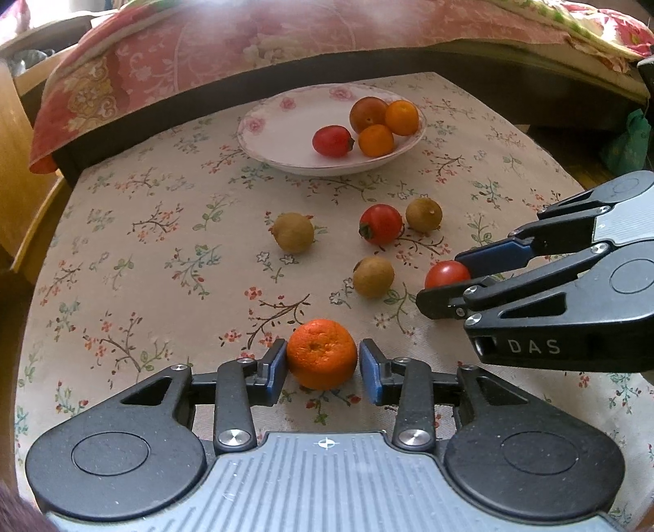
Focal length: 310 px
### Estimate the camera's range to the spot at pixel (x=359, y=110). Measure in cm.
25.7 centimetres, roughly.

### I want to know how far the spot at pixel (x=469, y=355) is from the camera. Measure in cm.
The spot at pixel (x=469, y=355) sits about 16.3 centimetres away.

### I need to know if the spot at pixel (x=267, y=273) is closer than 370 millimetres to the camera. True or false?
true

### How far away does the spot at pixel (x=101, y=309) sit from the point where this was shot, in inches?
Its depth is about 7.5 inches.

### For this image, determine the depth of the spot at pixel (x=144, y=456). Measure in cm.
5.0 centimetres from the camera.

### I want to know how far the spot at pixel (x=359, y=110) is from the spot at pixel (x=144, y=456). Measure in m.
It's about 0.295 metres.

